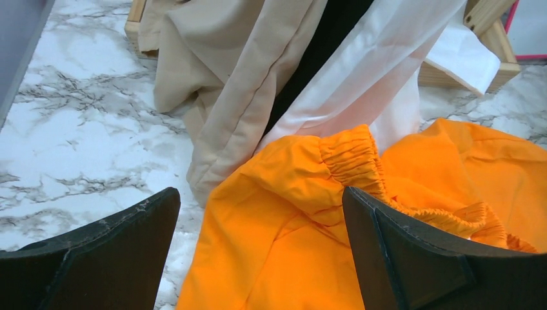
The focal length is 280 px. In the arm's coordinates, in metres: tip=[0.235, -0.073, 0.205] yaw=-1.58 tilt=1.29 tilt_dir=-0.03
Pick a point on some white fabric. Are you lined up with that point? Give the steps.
White fabric: at (363, 82)
Spot straight below the gripper: (253, 235)
Gap right in the picture: about 0.077 m
Gap up in the picture: about 0.096 m
Picture right, in the arm's axes = (cos(yaw), sin(yaw)) = (cos(-1.58), sin(-1.58)) = (-0.009, -1.000)
Picture up, in the arm's axes = (-sin(yaw), cos(yaw)) = (1.000, -0.009)
Move = gap right * picture right + gap up * picture up = 0.077 * (-0.009, -1.000) + 0.096 * (1.000, -0.009) = (0.095, -0.078) m
New position = tip + move = (0.235, -0.073) + (0.095, -0.078) = (0.330, -0.151) m
Distance to move = sqrt(0.095^2 + (-0.078)^2) = 0.123 m
Lined up (within 0.02 m)? 0.123 >= 0.02, so no
